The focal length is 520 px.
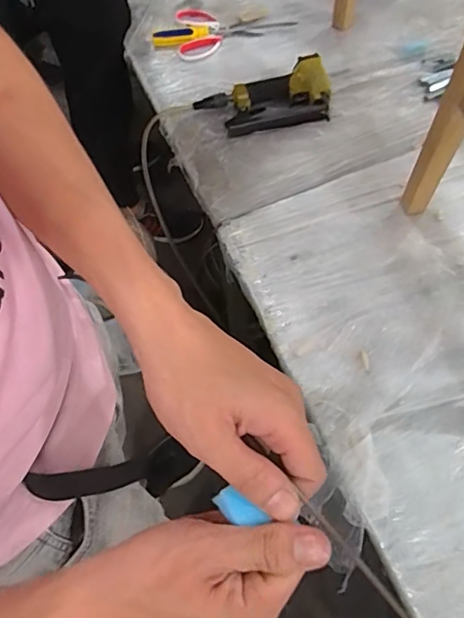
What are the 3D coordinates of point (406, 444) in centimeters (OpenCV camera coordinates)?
(22.6, 17.5, 67.6)

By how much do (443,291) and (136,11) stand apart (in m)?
0.851

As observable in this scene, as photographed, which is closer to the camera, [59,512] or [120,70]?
[59,512]

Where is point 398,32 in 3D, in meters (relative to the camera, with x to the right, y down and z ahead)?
(0.326, -0.541, 1.017)

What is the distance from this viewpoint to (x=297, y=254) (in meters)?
0.804

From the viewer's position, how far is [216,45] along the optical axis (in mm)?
1028

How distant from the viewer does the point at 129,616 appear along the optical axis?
0.256 metres

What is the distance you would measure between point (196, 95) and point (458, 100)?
0.505 meters

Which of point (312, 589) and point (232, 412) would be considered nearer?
point (232, 412)

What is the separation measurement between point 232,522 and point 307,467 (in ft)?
0.159

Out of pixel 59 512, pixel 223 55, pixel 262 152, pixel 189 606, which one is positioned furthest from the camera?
pixel 223 55

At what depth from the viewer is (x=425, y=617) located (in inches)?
23.44

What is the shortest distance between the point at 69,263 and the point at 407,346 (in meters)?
0.538

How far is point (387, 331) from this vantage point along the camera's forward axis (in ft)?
2.418

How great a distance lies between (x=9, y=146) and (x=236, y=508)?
9.36 inches

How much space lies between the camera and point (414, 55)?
0.980m

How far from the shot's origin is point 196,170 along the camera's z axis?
884 mm

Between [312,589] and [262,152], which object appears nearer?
[262,152]

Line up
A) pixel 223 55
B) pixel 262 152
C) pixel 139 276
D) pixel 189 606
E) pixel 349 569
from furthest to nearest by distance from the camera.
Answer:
pixel 223 55 → pixel 262 152 → pixel 349 569 → pixel 139 276 → pixel 189 606

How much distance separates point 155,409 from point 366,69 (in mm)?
894

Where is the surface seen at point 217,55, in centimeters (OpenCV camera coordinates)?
(-2.8, -49.7, 101.3)

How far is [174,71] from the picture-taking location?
3.287ft

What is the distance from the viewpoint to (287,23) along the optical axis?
102.5cm
